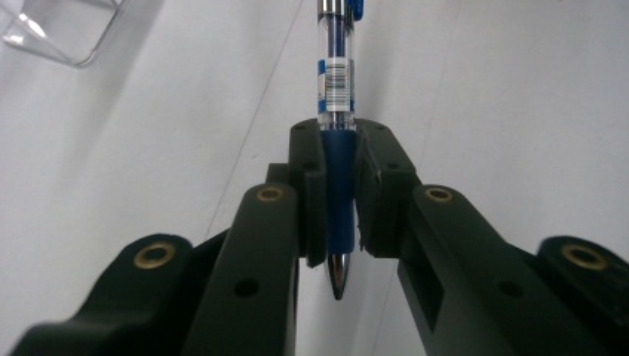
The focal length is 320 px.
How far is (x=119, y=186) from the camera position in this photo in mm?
168

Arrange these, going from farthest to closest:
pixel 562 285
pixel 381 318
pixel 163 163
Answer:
pixel 163 163 > pixel 381 318 > pixel 562 285

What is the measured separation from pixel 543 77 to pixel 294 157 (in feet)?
0.555

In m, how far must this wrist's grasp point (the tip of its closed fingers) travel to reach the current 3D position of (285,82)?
0.091

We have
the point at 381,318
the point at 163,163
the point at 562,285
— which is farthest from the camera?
the point at 163,163

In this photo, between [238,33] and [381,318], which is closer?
[381,318]

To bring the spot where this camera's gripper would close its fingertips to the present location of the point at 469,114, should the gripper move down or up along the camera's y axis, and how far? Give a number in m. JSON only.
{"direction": "up", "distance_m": 0.030}

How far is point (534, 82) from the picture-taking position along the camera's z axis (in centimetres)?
17.9

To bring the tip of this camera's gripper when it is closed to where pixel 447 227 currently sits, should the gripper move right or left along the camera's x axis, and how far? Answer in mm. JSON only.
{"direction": "right", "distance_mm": 24}

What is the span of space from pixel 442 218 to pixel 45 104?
0.216 m

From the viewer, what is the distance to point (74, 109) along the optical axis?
0.587 feet

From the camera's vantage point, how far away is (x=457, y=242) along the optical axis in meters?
0.065

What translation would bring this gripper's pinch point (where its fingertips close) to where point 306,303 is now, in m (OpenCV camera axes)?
(-0.009, 0.064, 0.044)

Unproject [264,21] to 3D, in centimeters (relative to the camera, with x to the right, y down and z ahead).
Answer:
(-3.0, -9.3, 19.1)

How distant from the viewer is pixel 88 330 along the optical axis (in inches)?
1.71

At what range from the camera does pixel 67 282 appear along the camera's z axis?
0.512ft

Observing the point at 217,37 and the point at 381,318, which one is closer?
the point at 381,318

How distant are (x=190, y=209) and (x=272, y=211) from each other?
0.105m

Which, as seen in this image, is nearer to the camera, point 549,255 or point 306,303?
point 549,255

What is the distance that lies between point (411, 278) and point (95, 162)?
0.562 ft

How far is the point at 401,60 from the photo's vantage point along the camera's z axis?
18.4 cm

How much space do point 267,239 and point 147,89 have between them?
6.16 inches

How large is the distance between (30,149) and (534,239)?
0.877 ft

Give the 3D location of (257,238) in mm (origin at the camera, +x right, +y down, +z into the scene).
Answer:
(-12, 12, 66)

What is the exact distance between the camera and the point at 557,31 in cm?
18.6

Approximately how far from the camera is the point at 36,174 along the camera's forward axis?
170mm

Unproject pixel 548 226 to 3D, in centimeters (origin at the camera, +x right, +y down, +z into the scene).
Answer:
(11.6, 2.4, 15.9)
